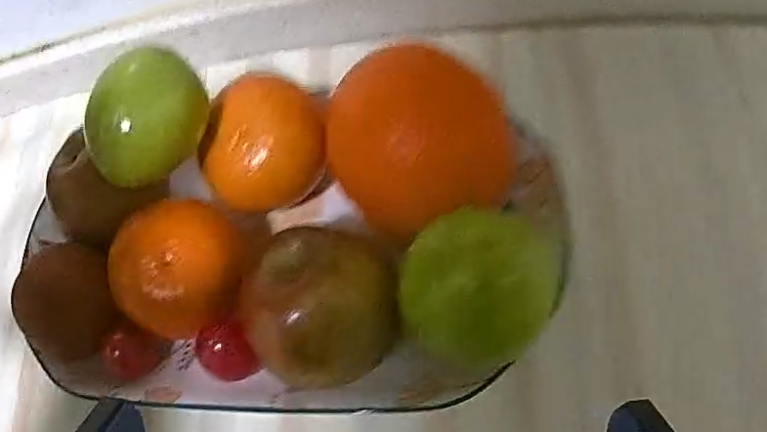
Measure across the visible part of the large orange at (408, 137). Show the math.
Actual size ≈ 7.4 cm
Edge pixels: (329, 166), (502, 105)
Size in the image = √((502 - 329)² + (166 - 105)²) = 183 px
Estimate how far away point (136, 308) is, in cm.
24.5
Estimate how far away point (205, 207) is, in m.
0.256
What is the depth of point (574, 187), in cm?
28.1
